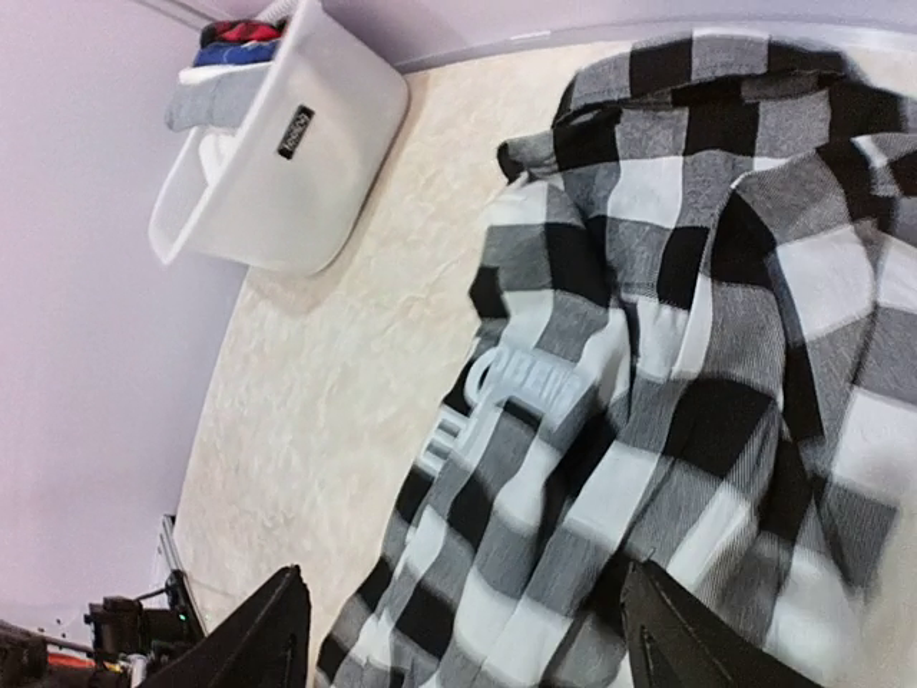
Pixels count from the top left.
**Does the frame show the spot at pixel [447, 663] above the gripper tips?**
no

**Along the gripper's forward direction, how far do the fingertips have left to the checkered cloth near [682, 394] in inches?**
approximately 3.5 inches

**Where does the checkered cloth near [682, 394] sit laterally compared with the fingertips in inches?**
3.4 inches right

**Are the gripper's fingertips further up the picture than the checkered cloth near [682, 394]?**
no

